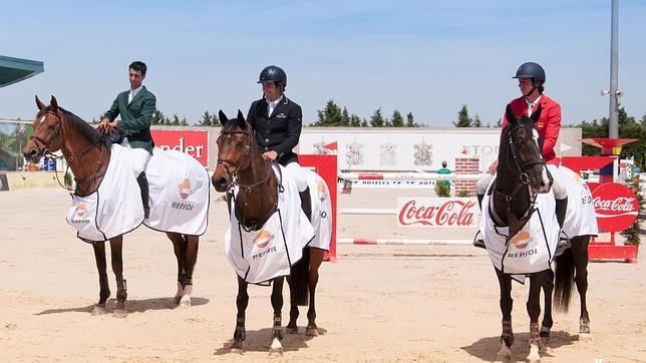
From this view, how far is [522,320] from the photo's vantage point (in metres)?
8.55

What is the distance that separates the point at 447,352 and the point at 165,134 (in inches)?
1757

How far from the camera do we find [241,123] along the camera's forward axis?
6477mm

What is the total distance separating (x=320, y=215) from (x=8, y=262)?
7000 millimetres

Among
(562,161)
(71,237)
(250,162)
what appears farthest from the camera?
(71,237)

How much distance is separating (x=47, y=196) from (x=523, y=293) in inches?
997

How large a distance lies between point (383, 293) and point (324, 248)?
9.18 feet

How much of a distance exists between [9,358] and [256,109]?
9.59ft

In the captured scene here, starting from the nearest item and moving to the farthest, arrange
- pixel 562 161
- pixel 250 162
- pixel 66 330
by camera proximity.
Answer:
pixel 250 162
pixel 66 330
pixel 562 161

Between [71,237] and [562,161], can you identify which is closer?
[562,161]

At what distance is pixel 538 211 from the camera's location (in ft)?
21.4

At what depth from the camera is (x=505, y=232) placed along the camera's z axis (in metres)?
6.64

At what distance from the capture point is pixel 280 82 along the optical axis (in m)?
7.36

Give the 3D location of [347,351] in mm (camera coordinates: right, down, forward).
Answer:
(208, 1439, 7008)

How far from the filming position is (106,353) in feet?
22.5

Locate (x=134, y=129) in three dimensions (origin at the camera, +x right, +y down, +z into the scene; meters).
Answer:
(-2.08, -0.57, 9.15)

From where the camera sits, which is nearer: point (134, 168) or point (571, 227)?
point (571, 227)

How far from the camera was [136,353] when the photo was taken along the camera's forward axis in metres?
6.86

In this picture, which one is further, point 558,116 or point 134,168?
point 134,168

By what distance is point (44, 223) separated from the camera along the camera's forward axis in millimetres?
19547

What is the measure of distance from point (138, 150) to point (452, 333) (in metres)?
3.97

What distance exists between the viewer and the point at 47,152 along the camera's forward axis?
846cm

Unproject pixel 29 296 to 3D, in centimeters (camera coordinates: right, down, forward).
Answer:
(-343, 134, 970)
